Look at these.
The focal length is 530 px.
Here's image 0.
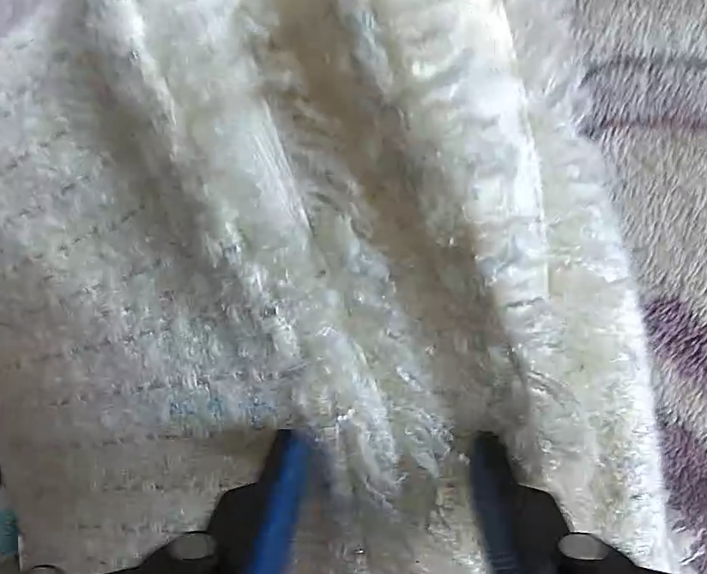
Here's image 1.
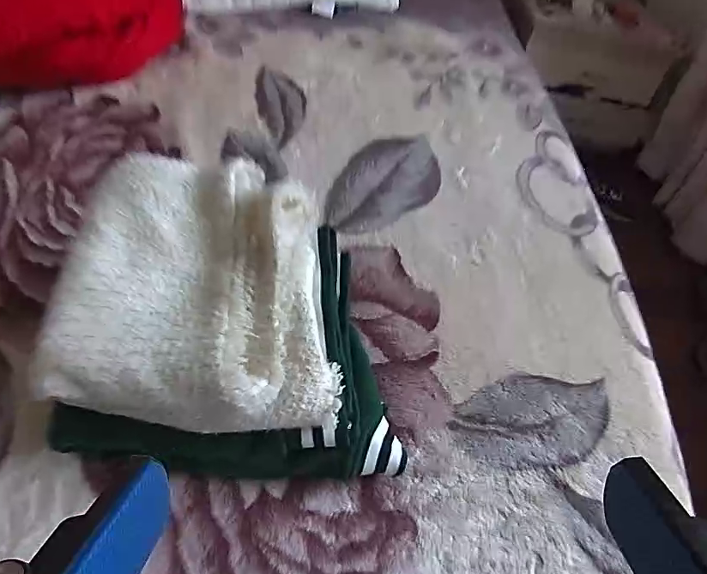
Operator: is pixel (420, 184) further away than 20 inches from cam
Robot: Yes
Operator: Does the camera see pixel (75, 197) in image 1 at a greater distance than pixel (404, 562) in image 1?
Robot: Yes
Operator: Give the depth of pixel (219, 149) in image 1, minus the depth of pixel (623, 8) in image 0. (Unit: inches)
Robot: 29.1 inches
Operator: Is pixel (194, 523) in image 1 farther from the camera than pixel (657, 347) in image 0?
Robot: Yes
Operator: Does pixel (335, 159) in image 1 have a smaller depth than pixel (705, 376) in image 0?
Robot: No
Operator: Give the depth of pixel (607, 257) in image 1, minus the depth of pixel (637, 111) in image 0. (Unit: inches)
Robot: 28.1 inches
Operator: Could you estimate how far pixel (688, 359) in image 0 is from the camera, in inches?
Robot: 3.9 inches
